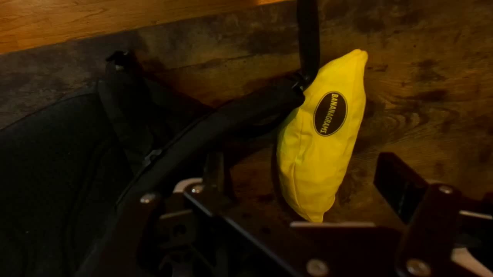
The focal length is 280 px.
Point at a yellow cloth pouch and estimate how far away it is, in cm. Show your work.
Pixel: (319, 131)
Edges: (294, 209), (344, 56)
Apparent size = √((344 - 294)² + (209 - 56)²) = 161 px
True size ≈ 18.1 cm
Depth = focal length · true size / apparent size = 280 · 18.1 / 161 = 31.5 cm
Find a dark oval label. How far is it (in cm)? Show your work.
Pixel: (331, 110)
Edges: (317, 133), (342, 95)
Apparent size = √((342 - 317)² + (133 - 95)²) = 45 px
True size ≈ 4.5 cm
Depth = focal length · true size / apparent size = 280 · 4.5 / 45 = 28.0 cm
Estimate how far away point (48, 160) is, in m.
0.298
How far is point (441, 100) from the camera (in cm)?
32.7
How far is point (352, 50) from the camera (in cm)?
31.4
